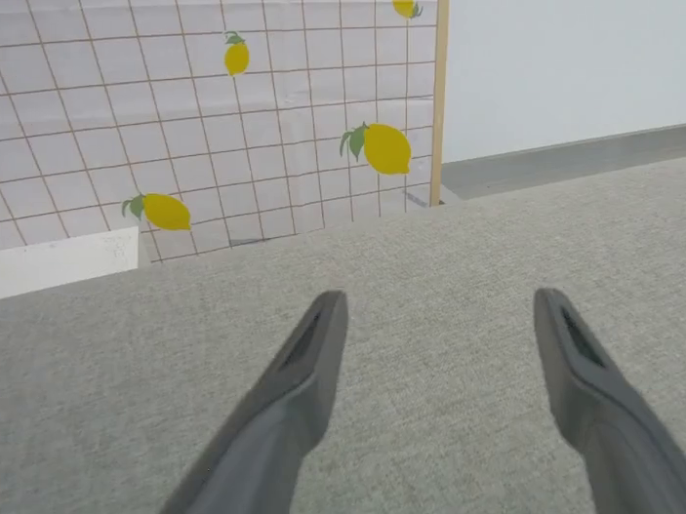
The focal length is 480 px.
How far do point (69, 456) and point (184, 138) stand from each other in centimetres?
53.3

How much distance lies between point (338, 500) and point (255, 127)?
0.576 metres

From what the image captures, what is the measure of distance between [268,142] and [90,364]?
1.689ft

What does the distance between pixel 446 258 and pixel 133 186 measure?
20.58 inches

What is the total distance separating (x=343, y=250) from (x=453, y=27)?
2.390 ft

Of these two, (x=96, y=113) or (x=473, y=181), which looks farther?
(x=473, y=181)

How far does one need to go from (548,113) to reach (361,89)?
522 mm

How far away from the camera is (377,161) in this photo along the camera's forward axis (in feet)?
2.340

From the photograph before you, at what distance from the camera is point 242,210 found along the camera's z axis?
2.278 feet

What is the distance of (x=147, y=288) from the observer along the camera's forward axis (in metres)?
0.215

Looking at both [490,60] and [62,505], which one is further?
[490,60]

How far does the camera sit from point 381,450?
0.439 ft

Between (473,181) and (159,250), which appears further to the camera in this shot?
(473,181)

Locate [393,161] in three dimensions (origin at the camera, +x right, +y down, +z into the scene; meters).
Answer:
(0.076, -0.143, 0.721)

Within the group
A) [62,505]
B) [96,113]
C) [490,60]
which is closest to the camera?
[62,505]

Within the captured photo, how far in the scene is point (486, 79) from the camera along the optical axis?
2.916 feet

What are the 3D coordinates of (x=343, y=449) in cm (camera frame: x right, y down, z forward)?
(0.0, 5.4, 13.5)

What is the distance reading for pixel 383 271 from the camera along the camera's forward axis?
0.693 ft

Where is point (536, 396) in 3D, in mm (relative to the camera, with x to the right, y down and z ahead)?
(61, 44, 144)

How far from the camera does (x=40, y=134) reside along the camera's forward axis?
22.78 inches

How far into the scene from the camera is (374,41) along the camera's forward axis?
62.6 centimetres

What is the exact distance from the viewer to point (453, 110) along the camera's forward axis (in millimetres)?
896

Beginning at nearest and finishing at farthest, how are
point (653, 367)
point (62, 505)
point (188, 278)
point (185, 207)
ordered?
1. point (62, 505)
2. point (653, 367)
3. point (188, 278)
4. point (185, 207)
